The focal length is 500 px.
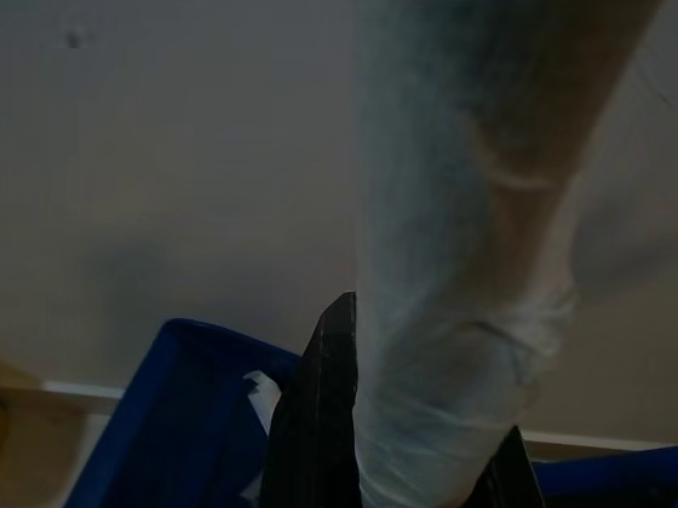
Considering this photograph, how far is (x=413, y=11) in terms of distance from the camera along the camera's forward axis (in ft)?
0.136

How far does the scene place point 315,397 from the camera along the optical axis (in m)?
0.070

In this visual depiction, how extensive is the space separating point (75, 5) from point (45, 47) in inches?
1.70

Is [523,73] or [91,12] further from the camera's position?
[91,12]

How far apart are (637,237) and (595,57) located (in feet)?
1.412

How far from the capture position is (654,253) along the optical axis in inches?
16.41

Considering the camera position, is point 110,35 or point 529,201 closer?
point 529,201

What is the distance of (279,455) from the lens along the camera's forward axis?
66 mm

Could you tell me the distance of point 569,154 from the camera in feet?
0.156

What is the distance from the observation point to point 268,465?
67 mm

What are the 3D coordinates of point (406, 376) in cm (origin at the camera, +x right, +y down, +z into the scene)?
(0.8, 1.4, 5.6)

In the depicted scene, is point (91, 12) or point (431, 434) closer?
point (431, 434)

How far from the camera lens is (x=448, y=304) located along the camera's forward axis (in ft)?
0.170

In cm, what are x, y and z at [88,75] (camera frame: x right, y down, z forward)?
(-17.2, -12.3, 34.4)

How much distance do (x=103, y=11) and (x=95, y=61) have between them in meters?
0.038

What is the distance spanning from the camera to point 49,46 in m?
0.330

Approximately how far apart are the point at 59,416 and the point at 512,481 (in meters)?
0.952

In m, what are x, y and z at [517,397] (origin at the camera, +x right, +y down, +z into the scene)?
(0.021, 0.017, 0.057)

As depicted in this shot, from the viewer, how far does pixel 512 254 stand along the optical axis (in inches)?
1.98

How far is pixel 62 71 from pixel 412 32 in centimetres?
37.6
